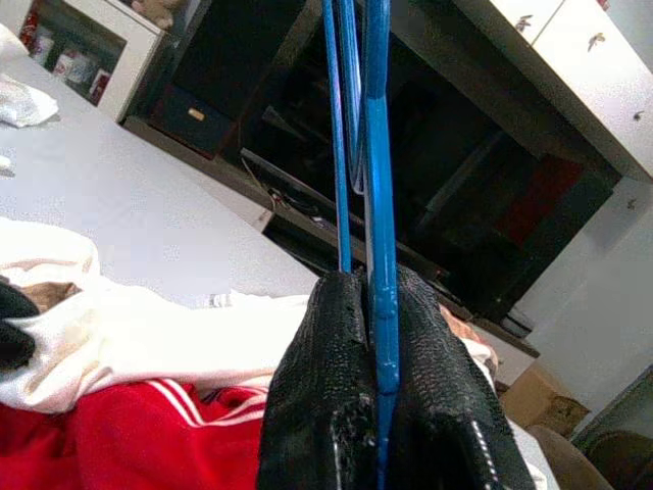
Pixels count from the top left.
From this vantage point, how far off is point 382,422?

0.063 m

From this vantage point, how far off is point 335,331?

0.068 m

From this vantage point, how far off is point 368,115?

0.067 m

From this vantage point, how far off is point 167,364?

0.218 m

